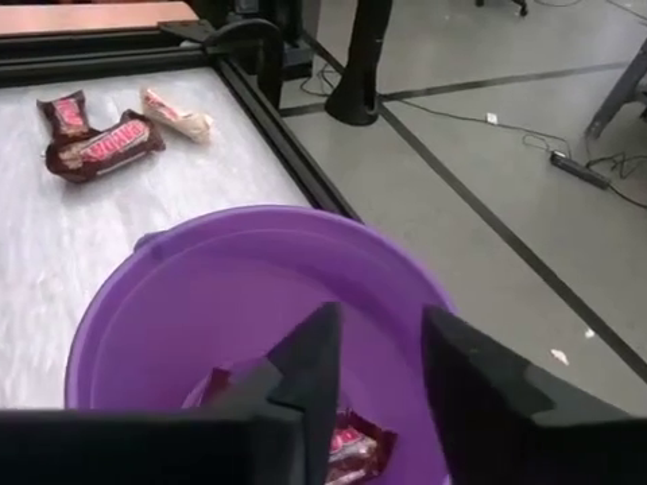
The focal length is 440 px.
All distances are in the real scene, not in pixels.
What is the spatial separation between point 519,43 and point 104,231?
3.375 meters

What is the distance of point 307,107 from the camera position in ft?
6.780

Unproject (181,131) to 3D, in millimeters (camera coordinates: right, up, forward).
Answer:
(-131, 103, 413)

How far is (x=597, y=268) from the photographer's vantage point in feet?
5.309

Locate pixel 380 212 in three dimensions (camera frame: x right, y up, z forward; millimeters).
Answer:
(218, 114, 1646)

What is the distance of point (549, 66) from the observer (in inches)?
111.33

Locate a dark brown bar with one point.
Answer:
(348,451)

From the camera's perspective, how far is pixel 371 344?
23.4cm

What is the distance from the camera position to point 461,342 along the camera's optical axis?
81 millimetres

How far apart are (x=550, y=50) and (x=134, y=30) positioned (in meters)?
3.290

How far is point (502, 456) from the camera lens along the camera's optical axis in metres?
0.064

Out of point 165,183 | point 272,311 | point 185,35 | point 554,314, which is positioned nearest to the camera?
point 272,311

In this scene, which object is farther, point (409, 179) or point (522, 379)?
point (409, 179)

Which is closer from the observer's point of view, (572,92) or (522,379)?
(522,379)

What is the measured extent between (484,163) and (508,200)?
244mm

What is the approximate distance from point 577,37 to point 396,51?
171.5 centimetres

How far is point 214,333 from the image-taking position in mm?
234

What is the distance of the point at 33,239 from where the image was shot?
1.047 ft
